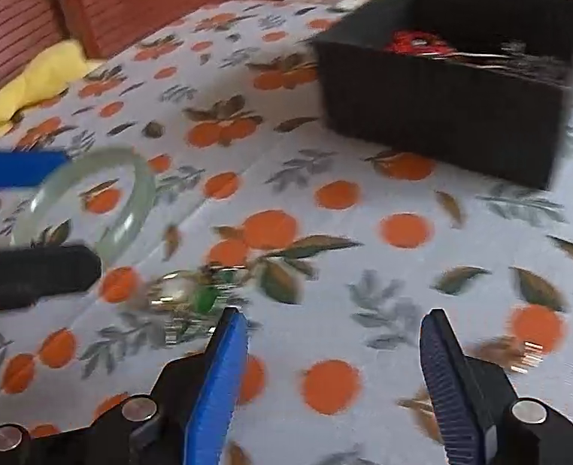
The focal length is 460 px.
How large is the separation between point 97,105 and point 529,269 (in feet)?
1.080

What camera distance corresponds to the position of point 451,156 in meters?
0.210

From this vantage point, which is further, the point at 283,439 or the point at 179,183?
the point at 179,183

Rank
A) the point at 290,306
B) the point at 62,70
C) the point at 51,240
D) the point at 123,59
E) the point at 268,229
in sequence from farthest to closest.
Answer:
the point at 62,70 > the point at 123,59 > the point at 51,240 > the point at 268,229 > the point at 290,306

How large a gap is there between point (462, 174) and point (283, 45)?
0.672ft

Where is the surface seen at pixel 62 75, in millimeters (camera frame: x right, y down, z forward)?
(-346, -230, 615)

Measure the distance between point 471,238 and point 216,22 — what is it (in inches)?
13.74

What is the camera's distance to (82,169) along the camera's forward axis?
0.186m

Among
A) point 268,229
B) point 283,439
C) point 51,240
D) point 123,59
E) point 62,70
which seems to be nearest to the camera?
point 283,439

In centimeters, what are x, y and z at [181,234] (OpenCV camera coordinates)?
(-5.1, 0.1, 21.9)

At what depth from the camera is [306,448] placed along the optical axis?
138mm

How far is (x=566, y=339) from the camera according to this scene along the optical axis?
141mm

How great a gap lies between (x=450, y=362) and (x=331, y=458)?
6.5cm

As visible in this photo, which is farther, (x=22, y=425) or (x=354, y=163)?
(x=354, y=163)

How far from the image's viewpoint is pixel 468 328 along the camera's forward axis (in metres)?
0.155

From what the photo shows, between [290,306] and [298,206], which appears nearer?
[290,306]

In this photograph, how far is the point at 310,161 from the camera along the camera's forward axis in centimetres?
23.7

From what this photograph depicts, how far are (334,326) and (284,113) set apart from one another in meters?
0.152

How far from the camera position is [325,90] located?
0.759 feet

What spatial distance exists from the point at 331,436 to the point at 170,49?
1.198 ft

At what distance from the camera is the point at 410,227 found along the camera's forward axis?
193 millimetres

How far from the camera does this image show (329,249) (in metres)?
0.194

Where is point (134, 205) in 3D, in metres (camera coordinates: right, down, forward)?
(-0.053, -0.009, 0.155)
